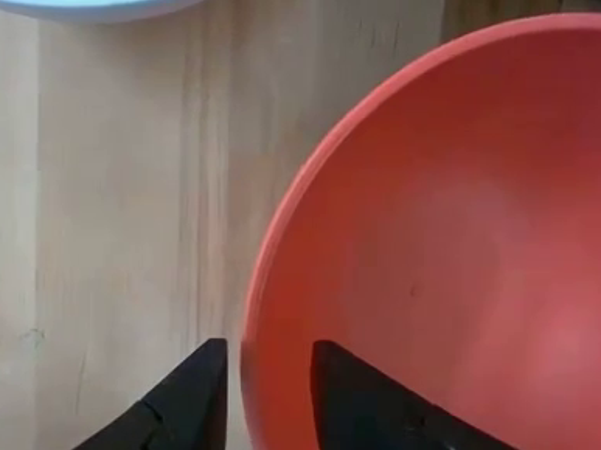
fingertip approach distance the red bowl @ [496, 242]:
5.5 centimeters
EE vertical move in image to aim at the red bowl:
Up
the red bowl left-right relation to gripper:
Right
